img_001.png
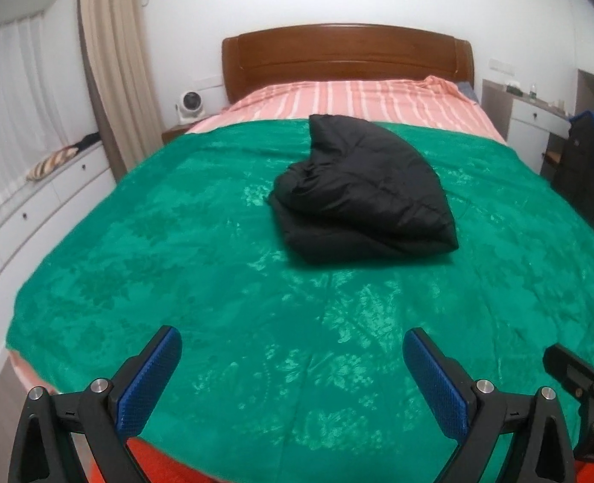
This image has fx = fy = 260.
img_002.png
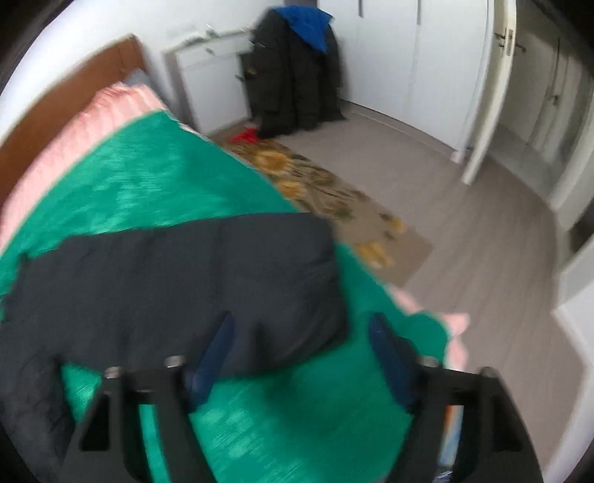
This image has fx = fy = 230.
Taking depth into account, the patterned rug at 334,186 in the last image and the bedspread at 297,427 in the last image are one hundred five centimetres apart.
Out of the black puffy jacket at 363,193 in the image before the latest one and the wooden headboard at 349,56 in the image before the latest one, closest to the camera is the black puffy jacket.
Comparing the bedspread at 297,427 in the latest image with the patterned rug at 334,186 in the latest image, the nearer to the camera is the bedspread.
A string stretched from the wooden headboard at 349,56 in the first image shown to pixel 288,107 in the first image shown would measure sixty-seven centimetres.
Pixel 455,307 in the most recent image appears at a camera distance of seventy centimetres.
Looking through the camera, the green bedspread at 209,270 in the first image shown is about forty-four centimetres away.
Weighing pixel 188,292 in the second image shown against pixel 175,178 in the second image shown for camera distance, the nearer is pixel 188,292 in the second image shown.
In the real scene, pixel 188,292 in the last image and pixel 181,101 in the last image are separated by one hundred fifty-seven centimetres, point to point.
